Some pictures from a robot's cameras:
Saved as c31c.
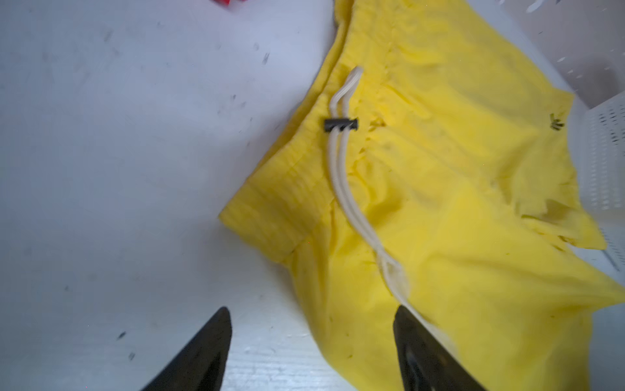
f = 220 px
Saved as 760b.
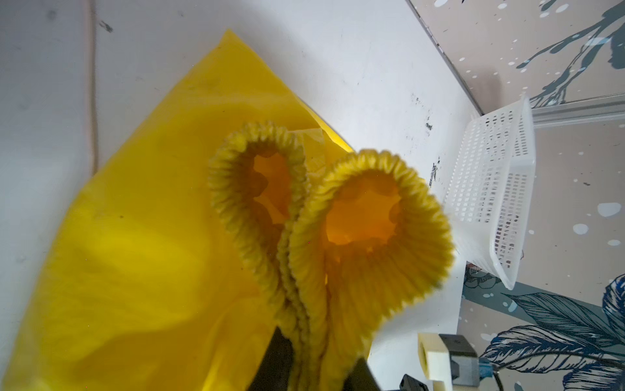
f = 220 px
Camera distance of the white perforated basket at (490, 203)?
0.396 meters
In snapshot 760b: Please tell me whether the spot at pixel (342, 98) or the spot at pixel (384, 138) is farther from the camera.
The spot at pixel (384, 138)
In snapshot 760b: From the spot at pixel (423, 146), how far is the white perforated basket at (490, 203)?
0.149 meters
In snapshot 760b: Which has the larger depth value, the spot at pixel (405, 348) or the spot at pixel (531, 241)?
The spot at pixel (531, 241)
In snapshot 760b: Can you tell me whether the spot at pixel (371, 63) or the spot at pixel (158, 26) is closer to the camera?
The spot at pixel (158, 26)
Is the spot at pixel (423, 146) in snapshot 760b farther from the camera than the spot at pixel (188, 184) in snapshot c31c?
Yes
